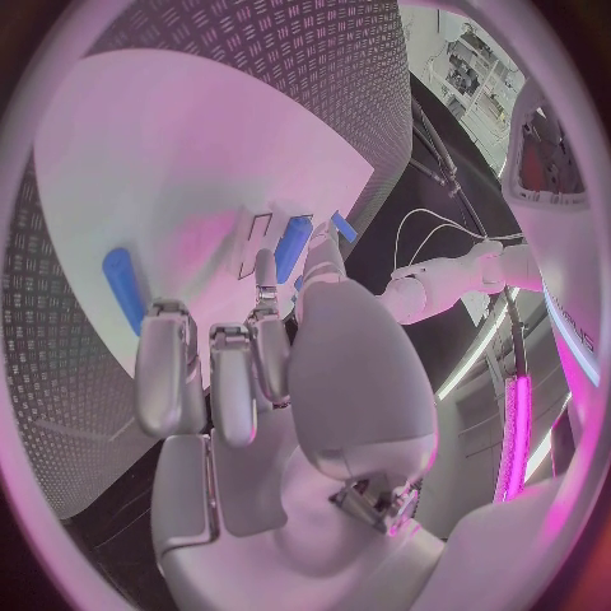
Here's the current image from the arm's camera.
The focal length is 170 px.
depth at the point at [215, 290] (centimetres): 14.8
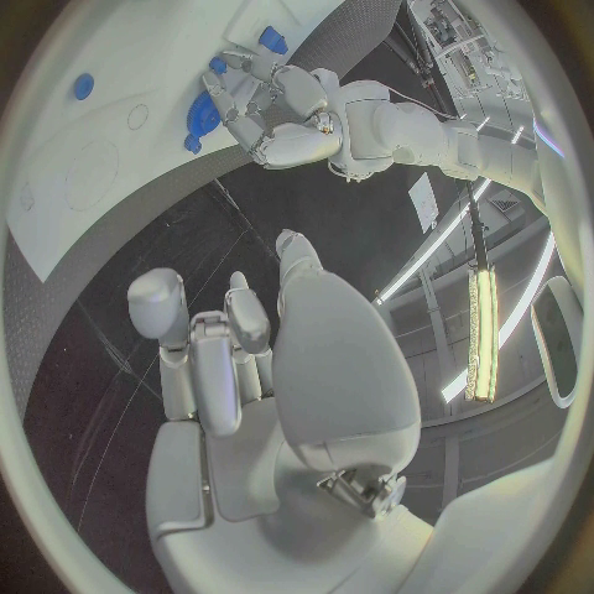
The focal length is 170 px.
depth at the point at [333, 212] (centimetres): 93.6
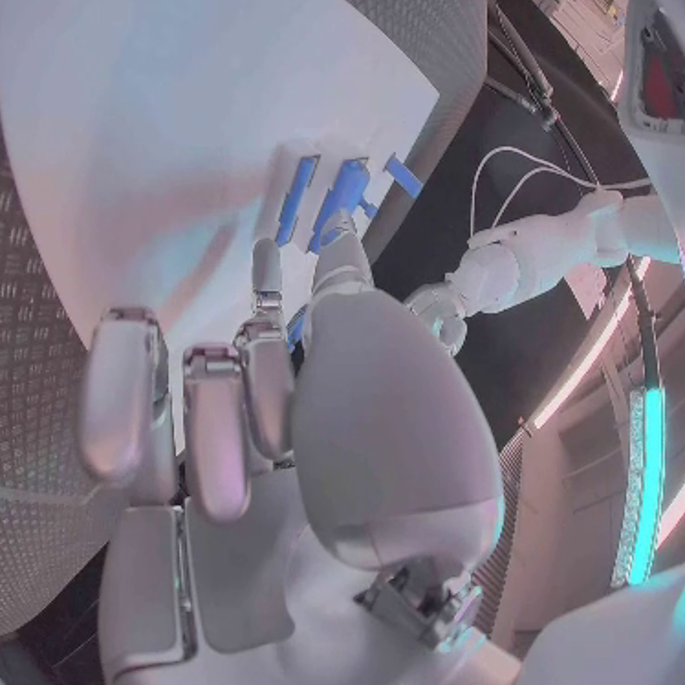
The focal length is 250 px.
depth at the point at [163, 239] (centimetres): 8.2
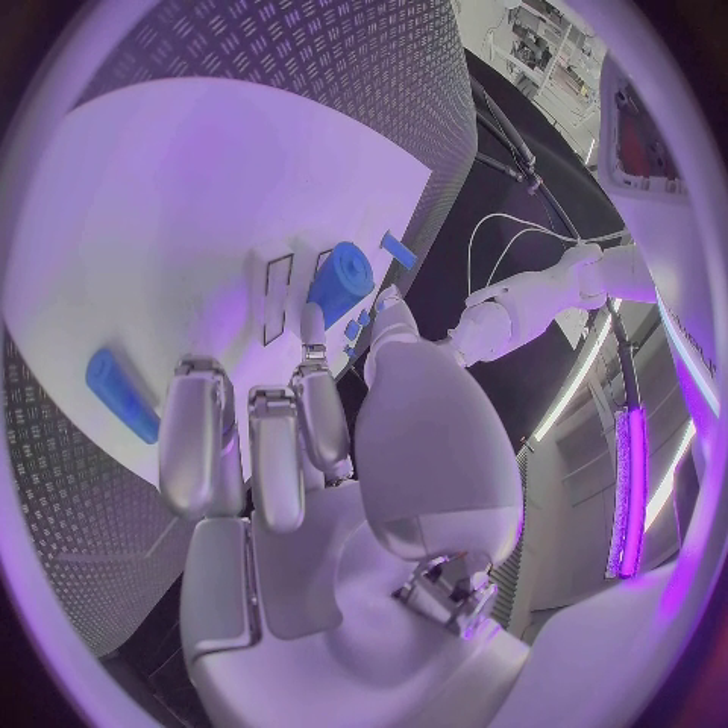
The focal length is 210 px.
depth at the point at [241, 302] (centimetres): 10.7
